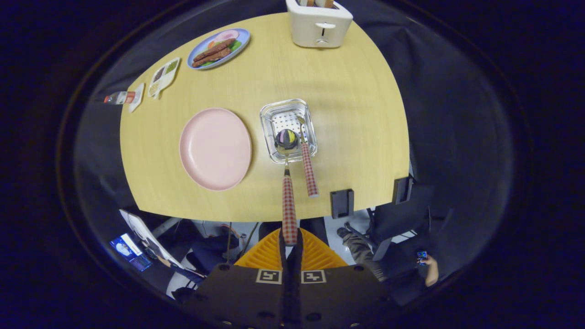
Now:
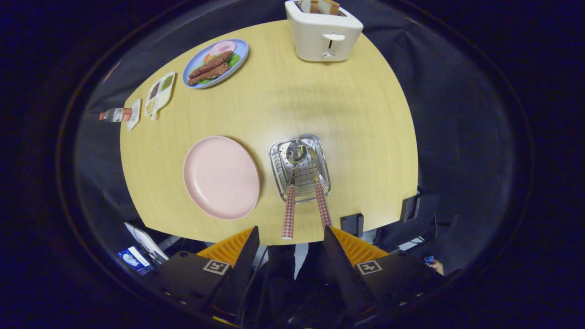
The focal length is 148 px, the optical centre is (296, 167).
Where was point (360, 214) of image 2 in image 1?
[350, 190]
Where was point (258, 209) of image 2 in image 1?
[249, 180]
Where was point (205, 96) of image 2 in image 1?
[206, 76]
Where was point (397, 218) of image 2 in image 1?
[389, 199]
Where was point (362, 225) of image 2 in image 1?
[353, 202]
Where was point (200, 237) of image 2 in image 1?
[190, 214]
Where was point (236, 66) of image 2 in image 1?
[238, 50]
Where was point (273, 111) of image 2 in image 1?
[269, 87]
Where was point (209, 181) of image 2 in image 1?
[204, 153]
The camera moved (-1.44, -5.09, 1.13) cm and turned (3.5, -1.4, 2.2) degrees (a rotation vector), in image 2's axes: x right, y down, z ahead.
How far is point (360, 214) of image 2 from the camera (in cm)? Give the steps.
In image 1: (350, 190)
Lens distortion: too large to triangulate
Estimated depth ~ 30.8 cm
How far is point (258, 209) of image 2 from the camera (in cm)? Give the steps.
In image 1: (249, 180)
Lens distortion: too large to triangulate
Estimated depth ~ 32.3 cm
